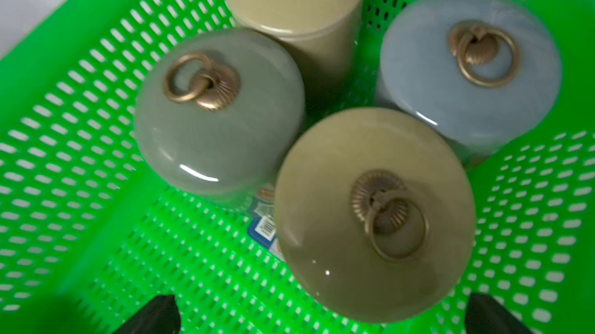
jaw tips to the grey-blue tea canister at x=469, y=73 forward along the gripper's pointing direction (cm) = 6.5
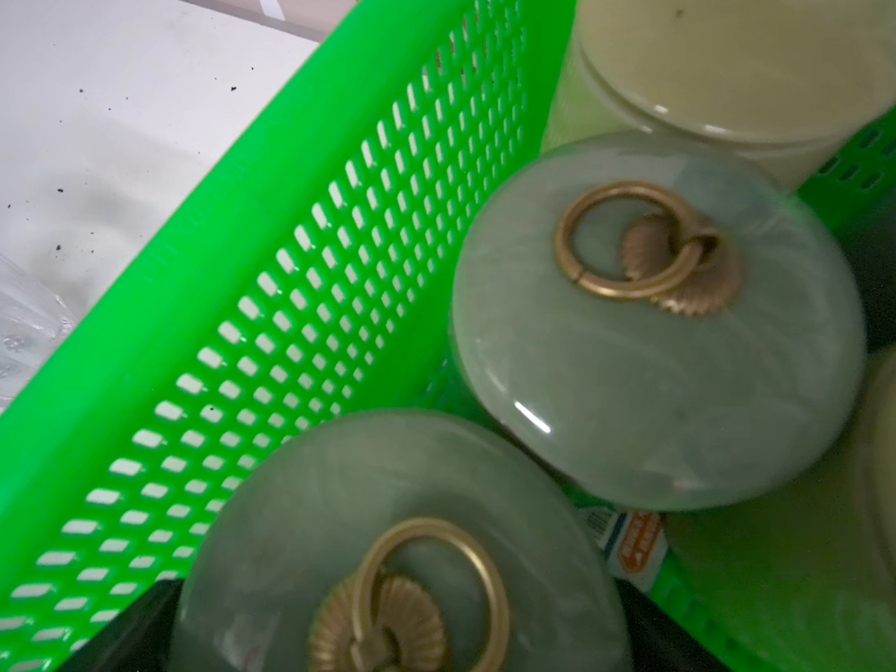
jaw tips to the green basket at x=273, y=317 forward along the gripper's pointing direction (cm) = 4.2
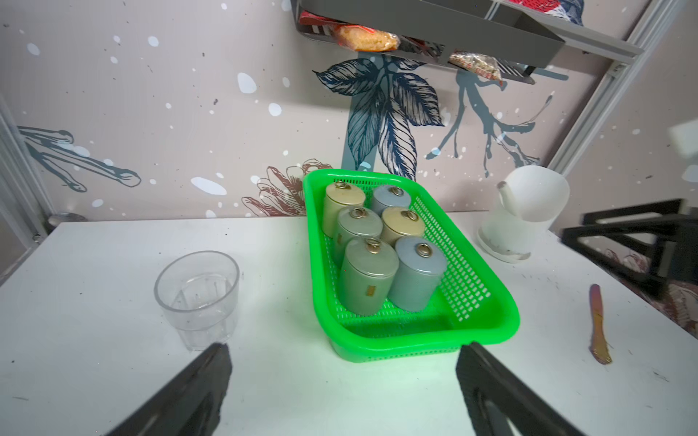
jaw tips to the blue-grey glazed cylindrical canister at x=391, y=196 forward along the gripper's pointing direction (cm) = 39.1
